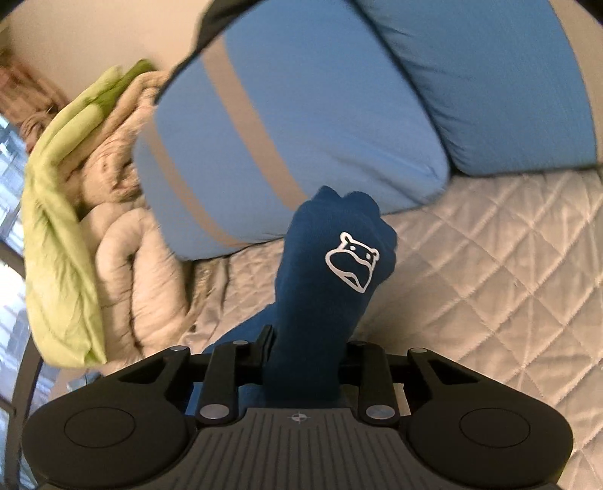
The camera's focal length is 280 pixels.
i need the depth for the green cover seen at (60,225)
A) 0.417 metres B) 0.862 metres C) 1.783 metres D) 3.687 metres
A)
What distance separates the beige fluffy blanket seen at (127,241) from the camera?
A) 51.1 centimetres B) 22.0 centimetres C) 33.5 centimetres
A)
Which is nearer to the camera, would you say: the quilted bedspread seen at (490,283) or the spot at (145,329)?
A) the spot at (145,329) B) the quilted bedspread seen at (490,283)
B)
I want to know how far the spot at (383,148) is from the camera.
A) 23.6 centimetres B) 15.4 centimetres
A)
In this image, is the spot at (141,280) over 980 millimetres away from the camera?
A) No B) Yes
A)
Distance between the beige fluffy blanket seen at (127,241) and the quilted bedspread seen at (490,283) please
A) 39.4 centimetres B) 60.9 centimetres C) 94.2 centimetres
B)
